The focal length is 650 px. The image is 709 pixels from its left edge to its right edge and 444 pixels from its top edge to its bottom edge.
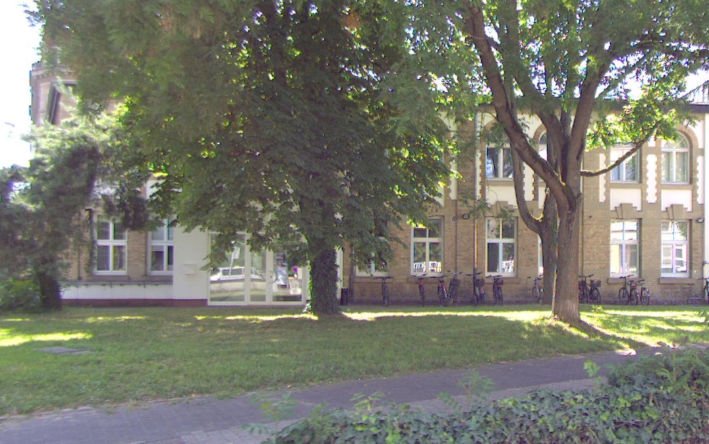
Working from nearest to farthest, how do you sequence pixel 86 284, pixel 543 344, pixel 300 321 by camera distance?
pixel 543 344 < pixel 300 321 < pixel 86 284

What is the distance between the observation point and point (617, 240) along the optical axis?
82.7 feet

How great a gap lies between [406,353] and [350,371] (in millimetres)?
1228

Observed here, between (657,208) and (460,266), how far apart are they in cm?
822

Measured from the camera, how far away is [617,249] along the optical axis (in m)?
25.2

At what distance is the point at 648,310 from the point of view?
15.2m

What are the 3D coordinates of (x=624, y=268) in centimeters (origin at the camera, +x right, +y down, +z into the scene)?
(1082, 175, 2467)

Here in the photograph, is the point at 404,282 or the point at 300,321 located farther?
the point at 404,282

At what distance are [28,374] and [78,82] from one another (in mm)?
5103

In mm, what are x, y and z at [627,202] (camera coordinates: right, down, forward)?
(10820, -795, 24554)

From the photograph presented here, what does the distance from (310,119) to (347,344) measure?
5054 millimetres

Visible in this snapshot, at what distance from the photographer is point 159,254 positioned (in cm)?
2560

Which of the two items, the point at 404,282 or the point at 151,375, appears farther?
the point at 404,282

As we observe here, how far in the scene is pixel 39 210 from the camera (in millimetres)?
18090

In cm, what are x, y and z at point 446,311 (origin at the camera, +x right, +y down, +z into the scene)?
(223, 207, 1546)

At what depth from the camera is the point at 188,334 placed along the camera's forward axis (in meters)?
12.0

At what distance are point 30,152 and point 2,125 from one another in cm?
333

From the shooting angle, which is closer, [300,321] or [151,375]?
[151,375]

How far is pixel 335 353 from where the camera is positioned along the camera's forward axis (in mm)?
8983

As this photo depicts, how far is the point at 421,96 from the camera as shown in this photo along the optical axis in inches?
214

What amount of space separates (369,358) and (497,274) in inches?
673

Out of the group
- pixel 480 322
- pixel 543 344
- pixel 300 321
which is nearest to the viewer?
pixel 543 344

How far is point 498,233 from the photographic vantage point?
94.0 feet
